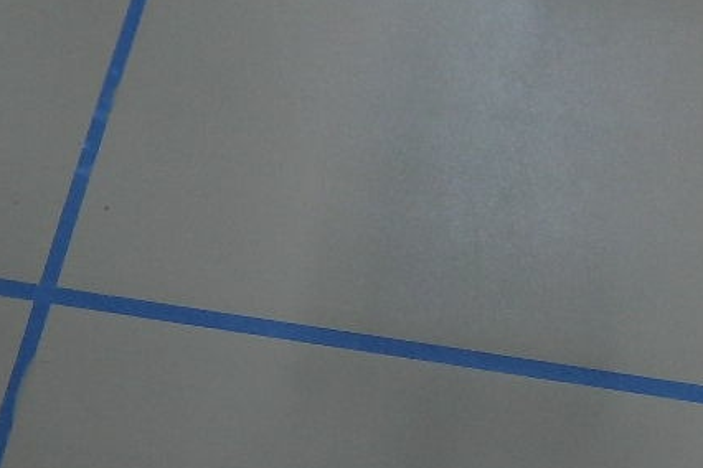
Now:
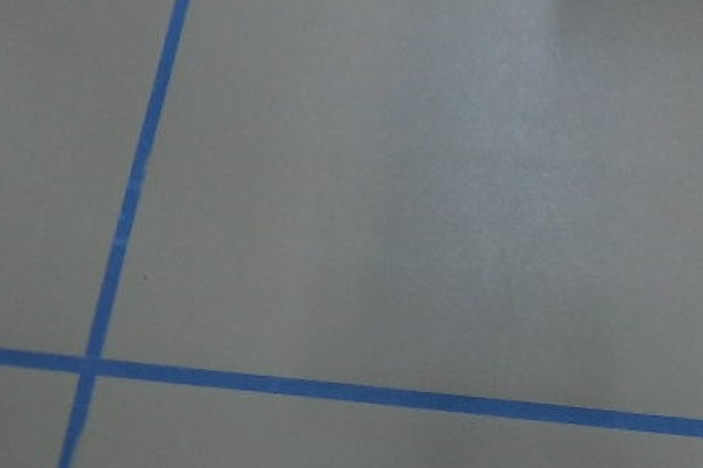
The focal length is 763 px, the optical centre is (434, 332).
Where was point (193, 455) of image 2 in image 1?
[146, 389]
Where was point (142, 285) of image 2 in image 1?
[103, 216]
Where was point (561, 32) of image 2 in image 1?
out of view
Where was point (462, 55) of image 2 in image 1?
[444, 2]
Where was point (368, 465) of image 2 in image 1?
[324, 408]
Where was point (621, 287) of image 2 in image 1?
[589, 244]
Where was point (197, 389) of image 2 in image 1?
[153, 323]
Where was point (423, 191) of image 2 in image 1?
[395, 137]
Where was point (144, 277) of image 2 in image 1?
[105, 208]
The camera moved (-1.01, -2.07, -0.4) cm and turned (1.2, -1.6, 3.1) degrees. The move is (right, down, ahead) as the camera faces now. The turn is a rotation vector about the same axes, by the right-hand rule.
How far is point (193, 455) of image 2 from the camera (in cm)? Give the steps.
Same point in image 1: (146, 389)
Lens distortion: small
Corrected for the turn = (146, 389) rotated by (-1.2, 1.6, -3.1) degrees = (173, 419)
Parallax in y = 419 − 455 = -36 px
Pixels from centre = 419 − 332 = 87 px
Depth = (focal length × move down − pixels from centre × move ahead) / parallax = (763 × (-2.07) − 87 × (-0.4)) / (-36) = (-1579.41 − (-34.8)) / (-36) = -1544.61 / (-36) = 42.9 cm
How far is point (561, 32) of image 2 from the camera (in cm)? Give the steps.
Same point in image 1: out of view, so can't triangulate
Estimated depth ≈ 50.0 cm
